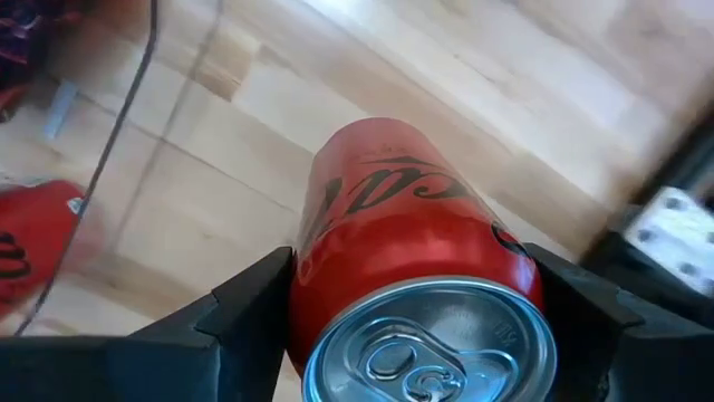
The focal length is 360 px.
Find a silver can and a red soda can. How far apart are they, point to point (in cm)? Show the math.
Silver can: pixel (442, 338), depth ≈ 7.2 cm
Red soda can: pixel (420, 325), depth ≈ 7.0 cm
Gap in the image plane ≈ 0.6 cm
Depth gap = 7.2 − 7.0 = 0.2 cm
Distance = √(gap in the image plane² + depth gap²) = √(0.6² + 0.2²) = 0.6 cm
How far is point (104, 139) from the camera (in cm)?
23.9
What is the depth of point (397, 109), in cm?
25.0
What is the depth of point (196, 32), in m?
0.225
